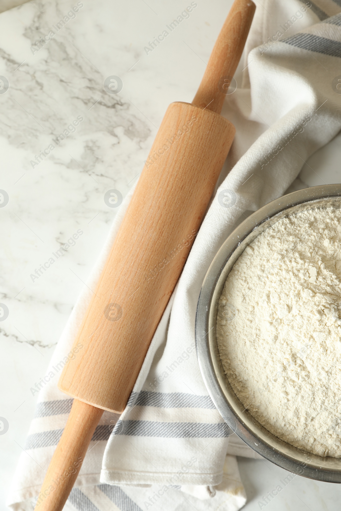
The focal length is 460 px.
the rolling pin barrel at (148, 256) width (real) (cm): 5.5
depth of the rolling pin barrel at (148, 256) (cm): 35.7
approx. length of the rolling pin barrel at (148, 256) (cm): 24.5
